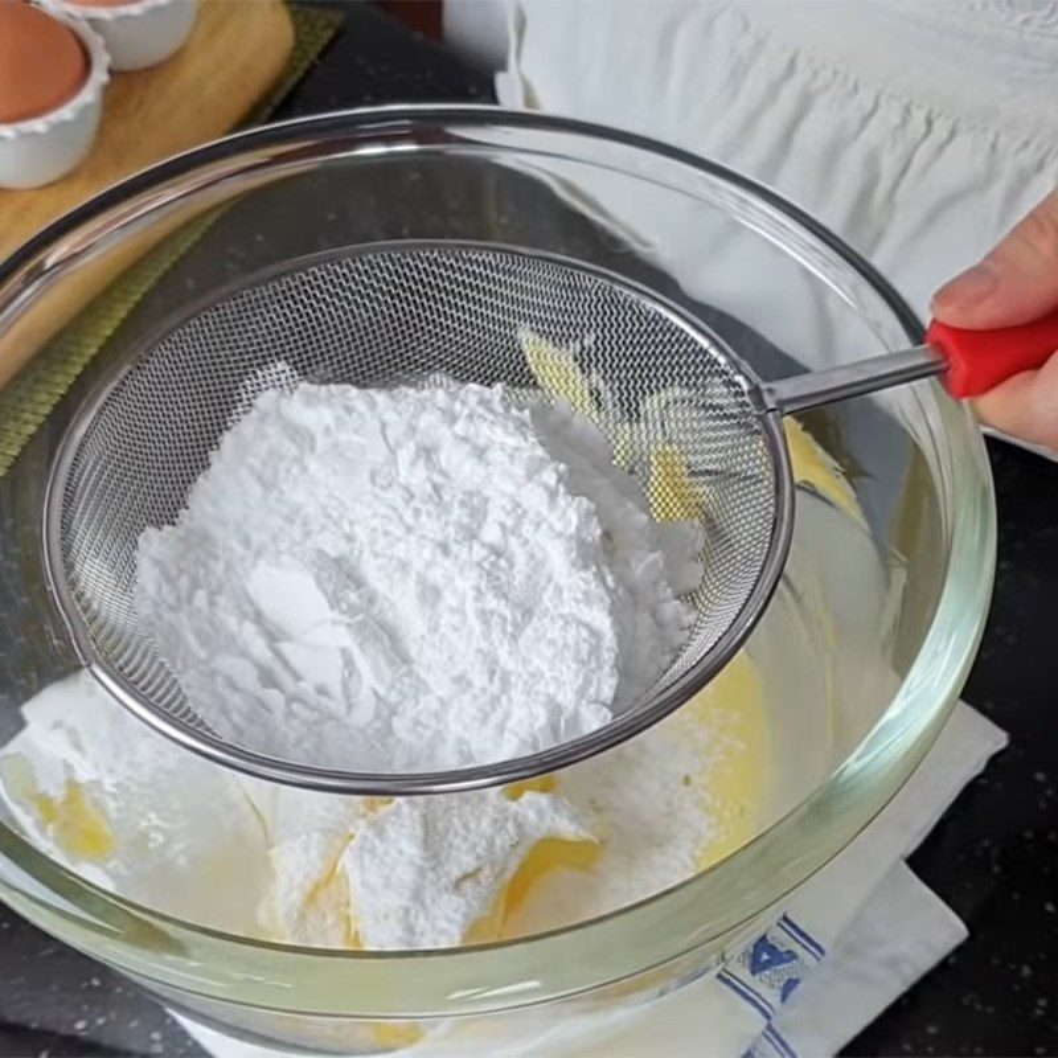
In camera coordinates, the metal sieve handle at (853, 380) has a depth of fifty-eight centimetres.
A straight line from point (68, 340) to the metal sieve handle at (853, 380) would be twenty-four centimetres long.
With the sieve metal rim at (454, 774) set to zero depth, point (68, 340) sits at fourteen centimetres.
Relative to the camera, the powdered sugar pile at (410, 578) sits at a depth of sixty centimetres.
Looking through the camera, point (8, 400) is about sixty-eight centimetres away.
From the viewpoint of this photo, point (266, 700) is sixty centimetres away.
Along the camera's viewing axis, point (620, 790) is sixty-two centimetres out.
